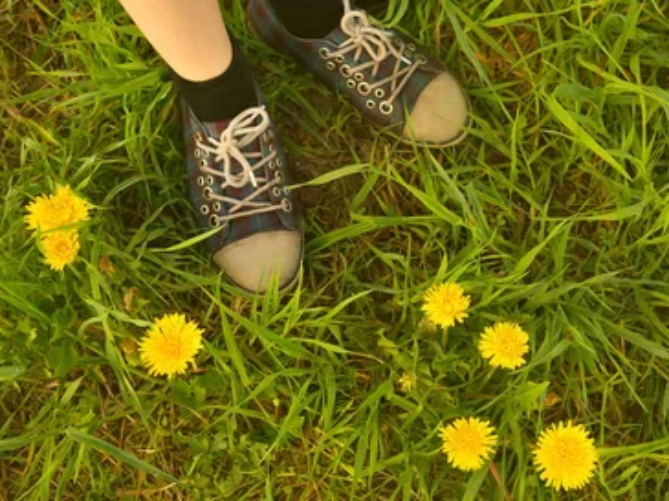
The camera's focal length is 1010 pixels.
**Question:** Estimate the yellow dandelion @ x=565, y=456's real width, not how big it looks in the image.
[A] 3 cm
[B] 5 cm
[C] 7 cm
[D] 11 cm
**Answer:** B

**Question:** Could a parallel gripper set to 20 cm close around the sneaker @ x=374, y=72?
[A] No
[B] Yes
**Answer:** B

**Question:** How far apart are the shoelace @ x=246, y=164 and the yellow dandelion @ x=565, y=456 in real space, point to point?
[A] 52 cm
[B] 18 cm
[C] 26 cm
[D] 36 cm
**Answer:** D

